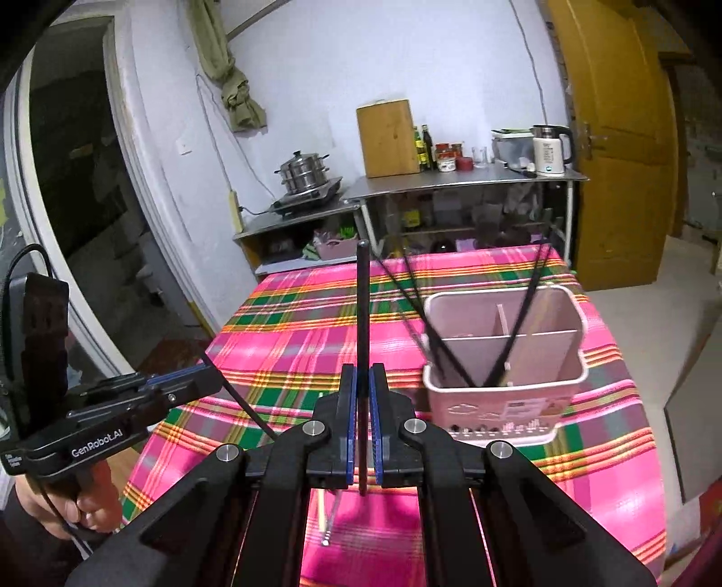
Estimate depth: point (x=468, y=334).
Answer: 0.29m.
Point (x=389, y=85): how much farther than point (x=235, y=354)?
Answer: 0.70m.
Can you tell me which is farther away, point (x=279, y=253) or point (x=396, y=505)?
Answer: Point (x=279, y=253).
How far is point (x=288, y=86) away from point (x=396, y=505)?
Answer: 1.92m.
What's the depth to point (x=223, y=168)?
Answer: 1.28m.
